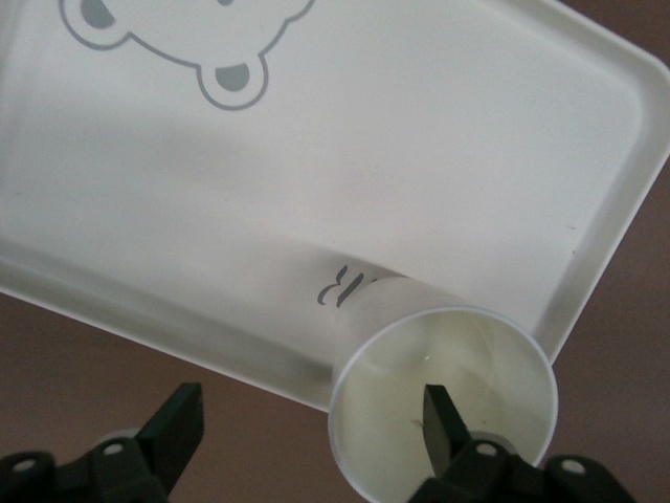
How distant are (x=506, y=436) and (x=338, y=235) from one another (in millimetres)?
115

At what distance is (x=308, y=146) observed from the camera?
7.55 inches

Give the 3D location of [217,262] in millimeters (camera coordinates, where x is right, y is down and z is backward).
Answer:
(-59, 3, -199)

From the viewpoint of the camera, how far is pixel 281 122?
0.189m

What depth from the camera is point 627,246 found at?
216 millimetres

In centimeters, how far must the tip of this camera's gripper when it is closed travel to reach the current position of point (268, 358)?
5.3

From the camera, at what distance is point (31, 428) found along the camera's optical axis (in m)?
0.208

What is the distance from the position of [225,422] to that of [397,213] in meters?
0.143

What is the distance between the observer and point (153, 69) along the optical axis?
18.0 cm

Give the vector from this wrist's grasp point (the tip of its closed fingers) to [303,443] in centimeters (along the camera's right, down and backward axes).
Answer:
(-0.9, 4.1, -5.7)

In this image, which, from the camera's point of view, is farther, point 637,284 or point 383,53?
point 637,284

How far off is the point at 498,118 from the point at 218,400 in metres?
0.202

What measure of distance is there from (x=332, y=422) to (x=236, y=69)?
0.508 feet

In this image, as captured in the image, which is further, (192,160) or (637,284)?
(637,284)

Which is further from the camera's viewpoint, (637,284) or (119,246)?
(637,284)

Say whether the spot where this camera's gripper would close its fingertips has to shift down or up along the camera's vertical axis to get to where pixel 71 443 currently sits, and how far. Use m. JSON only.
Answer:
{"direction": "down", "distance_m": 0.036}

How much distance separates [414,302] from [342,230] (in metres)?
0.064

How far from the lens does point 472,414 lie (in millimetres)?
187

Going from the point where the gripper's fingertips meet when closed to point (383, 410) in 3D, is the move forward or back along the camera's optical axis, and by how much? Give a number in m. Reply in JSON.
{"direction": "forward", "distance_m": 0.029}

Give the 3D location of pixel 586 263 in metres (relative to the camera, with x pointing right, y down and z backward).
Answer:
(0.130, 0.004, -0.210)

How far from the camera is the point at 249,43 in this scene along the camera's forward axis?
0.595 ft

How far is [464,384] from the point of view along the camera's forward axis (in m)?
0.200

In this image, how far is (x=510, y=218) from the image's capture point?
8.11 inches

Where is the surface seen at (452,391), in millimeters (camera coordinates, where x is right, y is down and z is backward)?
(57, 68, -202)

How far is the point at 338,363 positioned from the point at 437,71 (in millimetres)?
140
